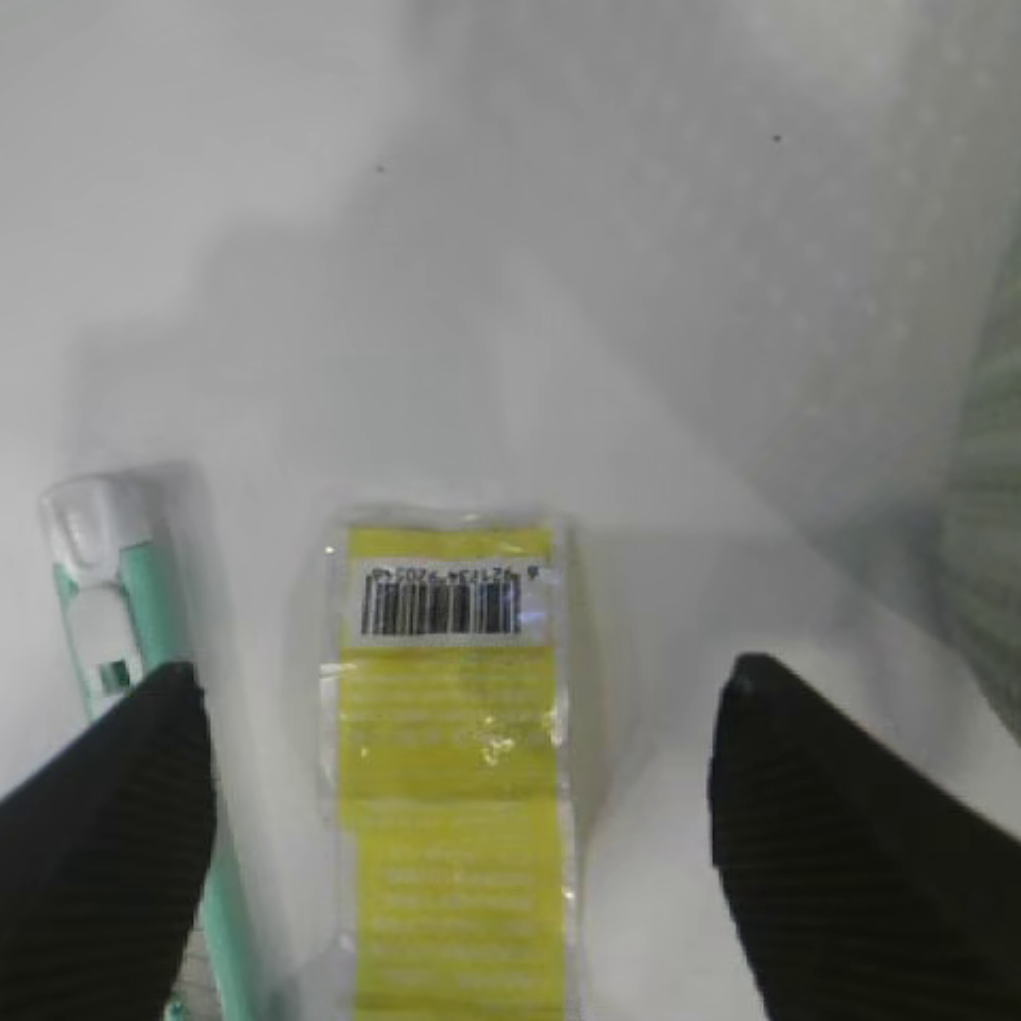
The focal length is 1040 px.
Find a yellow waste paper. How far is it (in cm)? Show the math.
Pixel: (449, 790)
Opposite edges: (335, 773), (558, 773)
Apparent span = 558 - 335 = 223 px
Real span ~ 3.4 cm
Depth = focal length * real span / apparent span = 1040 * 3.4 / 223 = 15.9 cm
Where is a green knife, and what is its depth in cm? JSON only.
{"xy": [122, 617], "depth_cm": 16.2}
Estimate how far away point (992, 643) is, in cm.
12.4
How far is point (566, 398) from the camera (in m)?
0.171
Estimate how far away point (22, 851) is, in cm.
8.0
